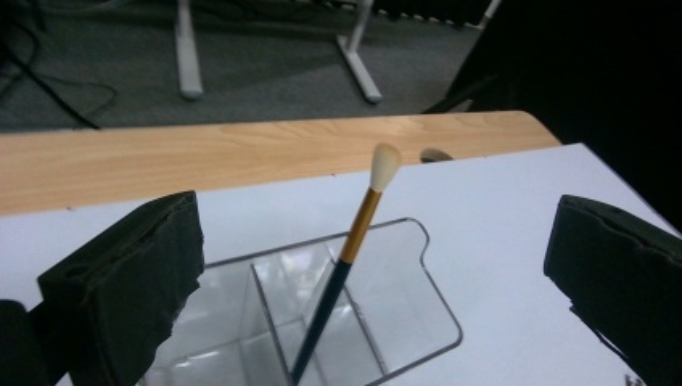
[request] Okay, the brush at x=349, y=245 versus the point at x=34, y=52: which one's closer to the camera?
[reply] The brush at x=349, y=245.
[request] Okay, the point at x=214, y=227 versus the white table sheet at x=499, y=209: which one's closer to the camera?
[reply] The point at x=214, y=227.
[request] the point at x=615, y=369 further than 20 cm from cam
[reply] Yes.
